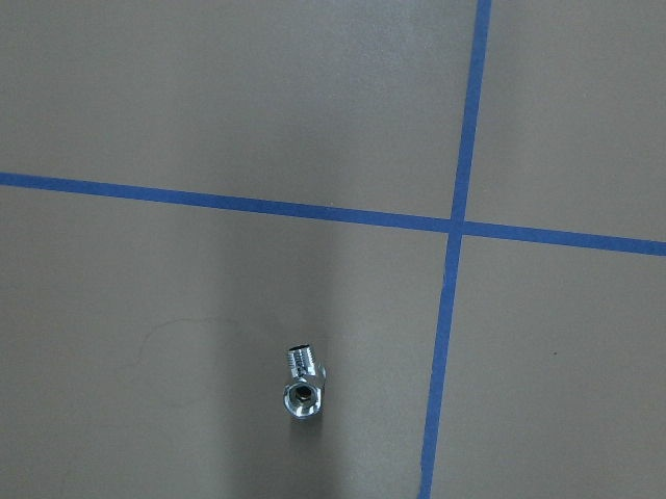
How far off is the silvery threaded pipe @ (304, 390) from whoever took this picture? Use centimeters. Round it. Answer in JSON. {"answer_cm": 33}
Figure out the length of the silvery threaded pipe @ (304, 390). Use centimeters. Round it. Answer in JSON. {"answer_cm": 5}
